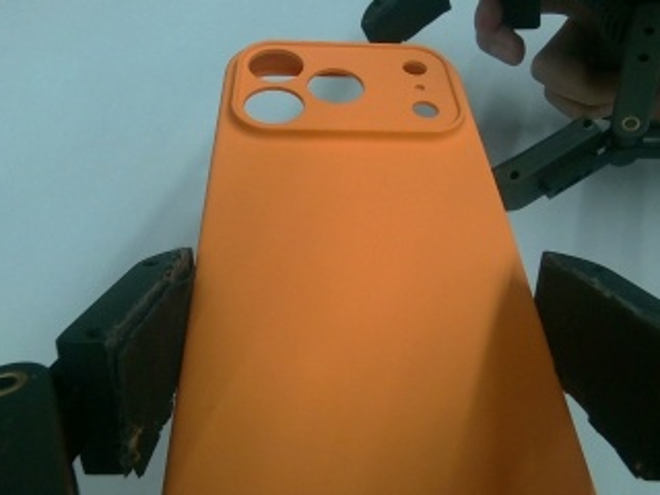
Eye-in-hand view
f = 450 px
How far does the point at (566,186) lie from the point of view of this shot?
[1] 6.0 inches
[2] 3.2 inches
1
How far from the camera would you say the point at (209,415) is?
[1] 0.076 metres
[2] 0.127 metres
1
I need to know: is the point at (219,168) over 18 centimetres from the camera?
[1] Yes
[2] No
2
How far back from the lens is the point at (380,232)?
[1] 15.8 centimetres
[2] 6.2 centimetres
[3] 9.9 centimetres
3
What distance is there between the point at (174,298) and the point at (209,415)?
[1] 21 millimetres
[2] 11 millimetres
1
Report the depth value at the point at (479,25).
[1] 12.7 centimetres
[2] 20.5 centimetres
2
